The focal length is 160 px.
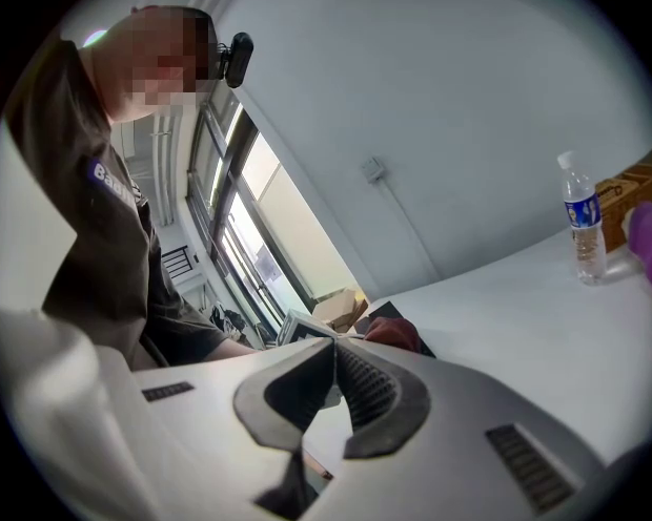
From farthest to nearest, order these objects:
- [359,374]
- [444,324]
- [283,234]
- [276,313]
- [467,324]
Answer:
[276,313], [283,234], [444,324], [467,324], [359,374]

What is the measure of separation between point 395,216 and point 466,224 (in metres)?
0.265

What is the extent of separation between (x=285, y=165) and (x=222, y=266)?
3226 millimetres

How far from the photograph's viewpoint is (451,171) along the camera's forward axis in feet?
1.331

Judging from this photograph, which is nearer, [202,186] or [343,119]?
[343,119]

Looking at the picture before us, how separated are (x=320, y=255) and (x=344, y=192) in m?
0.753

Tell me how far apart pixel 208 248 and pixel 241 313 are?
1.623 m

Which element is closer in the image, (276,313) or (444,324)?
(444,324)

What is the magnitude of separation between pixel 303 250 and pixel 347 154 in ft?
3.240

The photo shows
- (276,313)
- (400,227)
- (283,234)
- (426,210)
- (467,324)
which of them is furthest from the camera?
(276,313)

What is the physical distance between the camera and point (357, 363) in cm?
8.1

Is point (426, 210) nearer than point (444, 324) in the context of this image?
No

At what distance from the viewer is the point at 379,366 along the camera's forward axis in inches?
2.69

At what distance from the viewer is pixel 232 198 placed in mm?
1817

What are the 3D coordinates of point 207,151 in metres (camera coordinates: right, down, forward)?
(-2.122, -1.933, 2.131)

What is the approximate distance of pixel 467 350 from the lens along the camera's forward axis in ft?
0.682

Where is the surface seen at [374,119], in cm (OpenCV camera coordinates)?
(18.3, -54.3, 47.3)

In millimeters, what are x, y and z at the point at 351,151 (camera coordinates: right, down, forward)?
(105, -454, 581)

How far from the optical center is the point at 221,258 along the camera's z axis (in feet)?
9.034

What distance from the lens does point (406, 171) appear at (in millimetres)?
499

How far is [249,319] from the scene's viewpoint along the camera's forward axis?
3.278 metres

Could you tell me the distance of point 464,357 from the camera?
20.1 cm

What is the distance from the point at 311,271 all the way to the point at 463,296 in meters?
1.272
